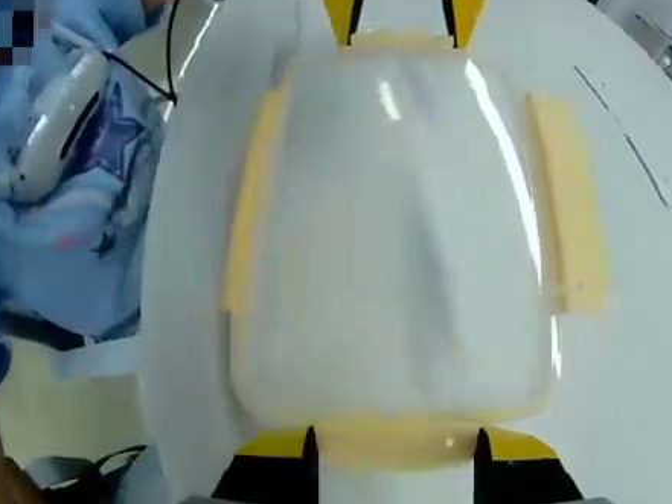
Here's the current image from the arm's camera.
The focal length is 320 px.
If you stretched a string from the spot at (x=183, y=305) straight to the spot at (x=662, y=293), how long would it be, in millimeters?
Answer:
473 millimetres
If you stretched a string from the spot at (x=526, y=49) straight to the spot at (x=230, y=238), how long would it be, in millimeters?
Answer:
522 millimetres
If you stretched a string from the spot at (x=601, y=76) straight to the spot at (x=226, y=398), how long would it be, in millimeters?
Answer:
739 millimetres
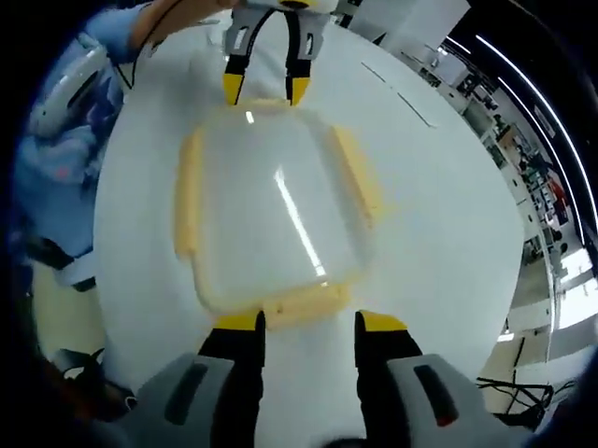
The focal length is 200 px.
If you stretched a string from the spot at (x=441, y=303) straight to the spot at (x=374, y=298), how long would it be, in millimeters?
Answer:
112 millimetres
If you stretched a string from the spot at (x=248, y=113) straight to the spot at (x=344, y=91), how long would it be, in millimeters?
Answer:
223 millimetres
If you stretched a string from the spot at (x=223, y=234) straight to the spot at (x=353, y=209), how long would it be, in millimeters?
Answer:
131 millimetres
